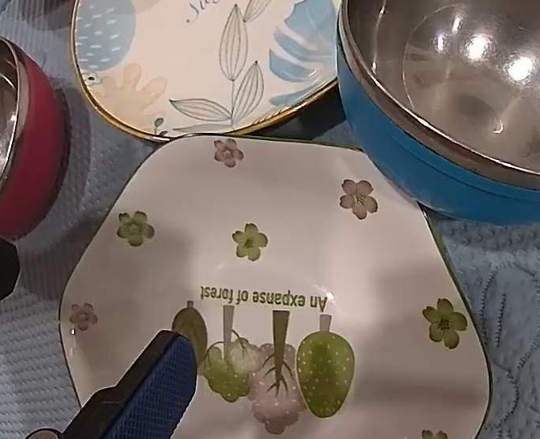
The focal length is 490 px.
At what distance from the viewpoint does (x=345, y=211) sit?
20.5 cm

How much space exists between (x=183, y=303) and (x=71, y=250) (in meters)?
0.08

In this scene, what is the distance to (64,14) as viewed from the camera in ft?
0.99

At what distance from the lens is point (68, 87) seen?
28.6 cm

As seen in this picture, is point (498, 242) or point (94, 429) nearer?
point (94, 429)

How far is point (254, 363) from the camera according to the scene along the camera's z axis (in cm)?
21.8

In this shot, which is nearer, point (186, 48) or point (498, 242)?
point (498, 242)

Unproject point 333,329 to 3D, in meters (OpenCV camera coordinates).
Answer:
(0.026, 0.048, 0.209)

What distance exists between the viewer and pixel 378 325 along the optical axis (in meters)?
0.20

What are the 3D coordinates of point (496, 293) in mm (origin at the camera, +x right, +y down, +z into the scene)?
(94, 32, 189)

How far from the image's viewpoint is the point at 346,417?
20.3cm

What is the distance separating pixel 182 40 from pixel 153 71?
0.02m

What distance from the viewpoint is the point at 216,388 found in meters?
0.22

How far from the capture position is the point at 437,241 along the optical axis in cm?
19.4

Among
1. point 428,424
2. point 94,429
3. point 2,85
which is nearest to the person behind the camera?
point 94,429

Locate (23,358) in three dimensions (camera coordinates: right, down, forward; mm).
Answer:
(-158, 85, 271)

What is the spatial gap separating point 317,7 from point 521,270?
0.536 feet

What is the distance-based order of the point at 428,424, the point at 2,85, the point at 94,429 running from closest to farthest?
the point at 94,429 → the point at 428,424 → the point at 2,85

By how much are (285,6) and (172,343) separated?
197 mm

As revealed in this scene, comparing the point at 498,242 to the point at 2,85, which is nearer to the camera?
the point at 498,242

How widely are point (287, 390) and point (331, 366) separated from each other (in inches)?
0.92

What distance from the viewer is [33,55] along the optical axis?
30.5 centimetres

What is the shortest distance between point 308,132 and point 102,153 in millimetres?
120
